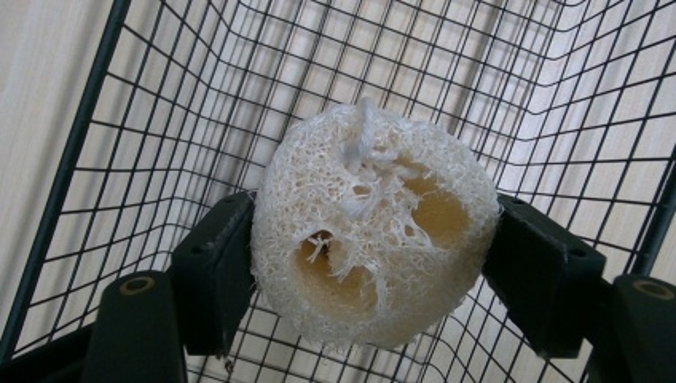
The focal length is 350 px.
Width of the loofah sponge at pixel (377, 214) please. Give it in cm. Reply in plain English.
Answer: It measures about 5.7 centimetres.
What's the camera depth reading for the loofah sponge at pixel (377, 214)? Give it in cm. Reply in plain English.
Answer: It's about 7.7 centimetres away.
